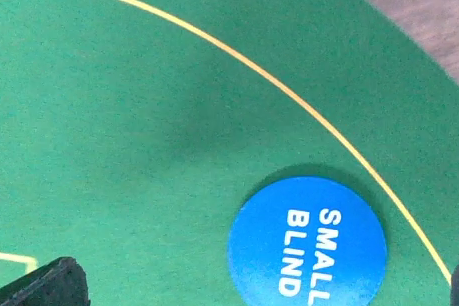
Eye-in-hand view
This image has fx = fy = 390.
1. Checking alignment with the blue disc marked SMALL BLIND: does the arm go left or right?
right
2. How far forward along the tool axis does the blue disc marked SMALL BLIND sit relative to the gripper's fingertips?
~2.3 centimetres
